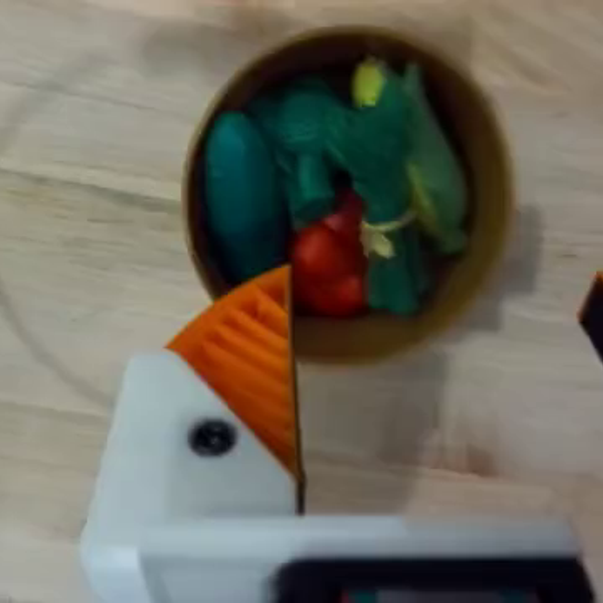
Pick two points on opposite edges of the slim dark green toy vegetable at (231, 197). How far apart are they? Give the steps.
Physical span ≈ 3.7 cm
Endpoints: (204, 203), (281, 188)
Apparent span = √((281 − 204)² + (203 − 188)²) = 78 px
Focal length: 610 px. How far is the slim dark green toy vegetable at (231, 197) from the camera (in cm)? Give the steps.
Depth = focal length × physical span / apparent span = 610 × 3.7 / 78 = 28.9 cm
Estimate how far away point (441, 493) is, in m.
0.375
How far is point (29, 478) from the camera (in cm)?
36.8
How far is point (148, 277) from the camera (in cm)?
36.1
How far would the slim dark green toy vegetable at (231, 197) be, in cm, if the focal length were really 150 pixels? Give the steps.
Depth = focal length × physical span / apparent span = 150 × 3.7 / 78 = 7.1 cm
